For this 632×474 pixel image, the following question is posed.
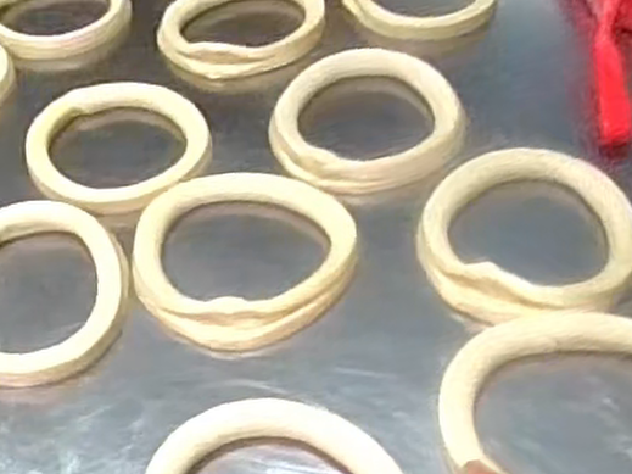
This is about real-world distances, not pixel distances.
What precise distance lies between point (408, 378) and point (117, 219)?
25.3cm

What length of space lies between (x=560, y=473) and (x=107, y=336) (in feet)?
0.923

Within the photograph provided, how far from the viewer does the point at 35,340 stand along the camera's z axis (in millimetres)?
623

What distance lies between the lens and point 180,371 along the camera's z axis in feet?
1.925

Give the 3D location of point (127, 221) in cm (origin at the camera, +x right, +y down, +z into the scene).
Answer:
(-14.0, -1.2, 70.7)

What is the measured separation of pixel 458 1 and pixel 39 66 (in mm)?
397

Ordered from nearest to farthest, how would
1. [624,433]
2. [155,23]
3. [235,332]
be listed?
[624,433] < [235,332] < [155,23]

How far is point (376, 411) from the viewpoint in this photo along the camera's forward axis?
1.871 feet

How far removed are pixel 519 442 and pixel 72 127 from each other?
435 millimetres

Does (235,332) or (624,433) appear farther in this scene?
(235,332)

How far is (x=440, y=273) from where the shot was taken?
0.628 meters

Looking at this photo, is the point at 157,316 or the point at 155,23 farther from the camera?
the point at 155,23

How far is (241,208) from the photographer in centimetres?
67.9

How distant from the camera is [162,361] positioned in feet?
1.943

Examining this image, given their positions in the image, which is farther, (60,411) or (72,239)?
(72,239)

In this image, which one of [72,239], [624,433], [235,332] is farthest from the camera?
[72,239]

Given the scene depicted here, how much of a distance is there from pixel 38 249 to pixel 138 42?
0.986 ft

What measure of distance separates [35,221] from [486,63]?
1009 mm

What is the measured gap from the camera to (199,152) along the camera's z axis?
750 millimetres

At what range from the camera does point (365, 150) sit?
2.648ft

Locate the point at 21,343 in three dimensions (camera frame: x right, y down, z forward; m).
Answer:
(-0.194, 0.070, 0.618)

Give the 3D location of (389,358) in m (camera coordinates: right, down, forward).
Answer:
(0.045, 0.076, 0.610)

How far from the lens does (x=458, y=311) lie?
61.6 centimetres
